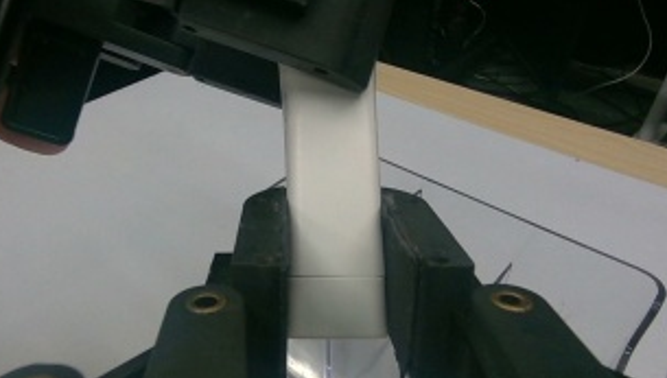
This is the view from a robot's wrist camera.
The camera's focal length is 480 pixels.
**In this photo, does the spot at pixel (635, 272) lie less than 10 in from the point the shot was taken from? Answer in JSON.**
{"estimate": true}

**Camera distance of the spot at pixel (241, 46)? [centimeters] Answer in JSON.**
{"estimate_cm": 8.8}

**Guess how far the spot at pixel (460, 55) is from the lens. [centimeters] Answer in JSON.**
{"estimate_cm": 183.1}

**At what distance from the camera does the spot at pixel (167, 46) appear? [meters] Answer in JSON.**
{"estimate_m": 0.124}

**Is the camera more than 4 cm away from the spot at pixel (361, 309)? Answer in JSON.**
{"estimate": true}

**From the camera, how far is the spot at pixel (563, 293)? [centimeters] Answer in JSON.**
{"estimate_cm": 17.5}

